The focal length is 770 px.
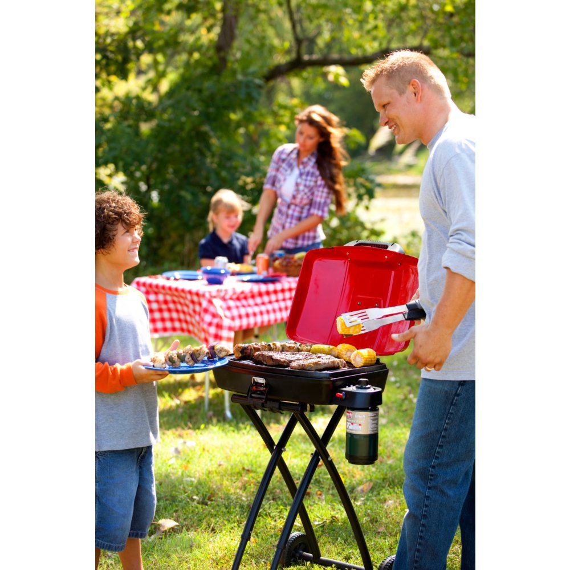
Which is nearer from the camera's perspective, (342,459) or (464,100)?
(342,459)

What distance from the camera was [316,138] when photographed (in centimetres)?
557

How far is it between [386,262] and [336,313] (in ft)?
0.95

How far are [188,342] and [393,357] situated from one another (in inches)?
77.0

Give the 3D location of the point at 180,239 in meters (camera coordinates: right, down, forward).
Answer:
(-1.39, -0.60, 10.16)

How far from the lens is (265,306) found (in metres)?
5.13

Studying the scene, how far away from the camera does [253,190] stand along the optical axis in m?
9.73

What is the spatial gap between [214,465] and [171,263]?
5920mm

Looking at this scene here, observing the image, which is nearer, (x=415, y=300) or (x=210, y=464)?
(x=415, y=300)

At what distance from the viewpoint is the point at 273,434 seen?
195 inches

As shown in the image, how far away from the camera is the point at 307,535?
3199 mm

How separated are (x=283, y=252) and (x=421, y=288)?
2998 millimetres

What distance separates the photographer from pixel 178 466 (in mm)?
4344

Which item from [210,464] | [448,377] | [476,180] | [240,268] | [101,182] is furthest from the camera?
[101,182]

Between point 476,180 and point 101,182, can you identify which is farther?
point 101,182

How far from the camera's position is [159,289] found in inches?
206

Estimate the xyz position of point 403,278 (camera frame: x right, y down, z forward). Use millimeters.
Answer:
(471, -26, 3053)

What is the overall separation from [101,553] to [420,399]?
5.65 feet

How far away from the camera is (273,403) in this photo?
8.48 feet

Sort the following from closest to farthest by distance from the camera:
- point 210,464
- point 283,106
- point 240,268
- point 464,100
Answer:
point 210,464 → point 240,268 → point 283,106 → point 464,100

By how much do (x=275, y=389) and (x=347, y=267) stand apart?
0.77m

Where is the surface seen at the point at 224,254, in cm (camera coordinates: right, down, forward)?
(-48, -24, 601)

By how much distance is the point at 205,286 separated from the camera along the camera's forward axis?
16.5 feet
